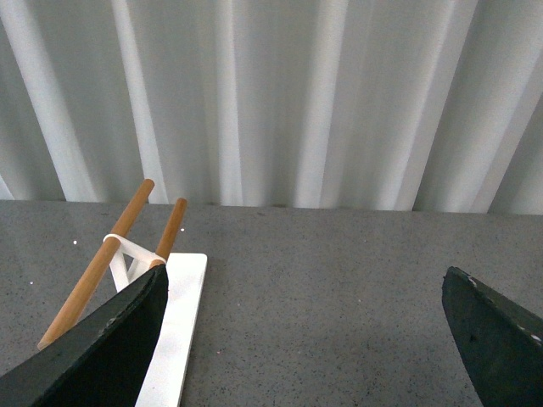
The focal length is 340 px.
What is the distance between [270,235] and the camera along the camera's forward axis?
1.922 ft

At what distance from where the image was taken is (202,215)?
63.5cm

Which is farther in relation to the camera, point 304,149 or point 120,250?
point 304,149

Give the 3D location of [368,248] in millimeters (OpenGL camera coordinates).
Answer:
(163, -68, -563)

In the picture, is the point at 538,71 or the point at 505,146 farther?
the point at 505,146

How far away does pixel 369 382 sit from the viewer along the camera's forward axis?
0.362 metres

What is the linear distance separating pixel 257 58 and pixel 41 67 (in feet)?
1.070

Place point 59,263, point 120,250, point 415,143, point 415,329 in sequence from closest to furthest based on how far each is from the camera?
point 120,250 → point 415,329 → point 59,263 → point 415,143

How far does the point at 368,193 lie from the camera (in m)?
0.689

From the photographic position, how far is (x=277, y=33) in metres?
0.512

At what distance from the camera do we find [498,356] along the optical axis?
7.8 cm

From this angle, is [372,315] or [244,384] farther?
[372,315]

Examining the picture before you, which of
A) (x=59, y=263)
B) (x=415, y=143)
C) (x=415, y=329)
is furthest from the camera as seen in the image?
(x=415, y=143)

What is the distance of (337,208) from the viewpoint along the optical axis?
0.688m

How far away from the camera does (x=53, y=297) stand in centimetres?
44.7

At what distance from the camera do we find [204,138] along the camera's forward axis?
62.6cm

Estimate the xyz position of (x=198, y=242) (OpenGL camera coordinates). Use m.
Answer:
(-0.119, -0.058, -0.561)

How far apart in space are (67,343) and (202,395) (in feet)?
1.061

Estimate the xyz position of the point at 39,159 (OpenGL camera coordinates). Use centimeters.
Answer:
(-44.1, 9.2, -64.0)

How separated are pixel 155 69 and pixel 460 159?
0.557m

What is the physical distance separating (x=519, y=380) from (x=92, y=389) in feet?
0.292

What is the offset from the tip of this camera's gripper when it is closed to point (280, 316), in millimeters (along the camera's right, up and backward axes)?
(3, -118, -331)

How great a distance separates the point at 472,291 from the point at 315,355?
13.16 inches

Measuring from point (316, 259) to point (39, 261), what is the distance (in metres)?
0.421

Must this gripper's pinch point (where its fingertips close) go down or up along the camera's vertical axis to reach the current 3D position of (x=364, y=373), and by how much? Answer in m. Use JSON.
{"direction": "down", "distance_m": 0.161}

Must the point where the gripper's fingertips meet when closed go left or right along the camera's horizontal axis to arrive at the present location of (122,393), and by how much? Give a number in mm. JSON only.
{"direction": "left", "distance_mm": 43}

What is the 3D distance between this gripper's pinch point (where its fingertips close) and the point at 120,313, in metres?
0.050
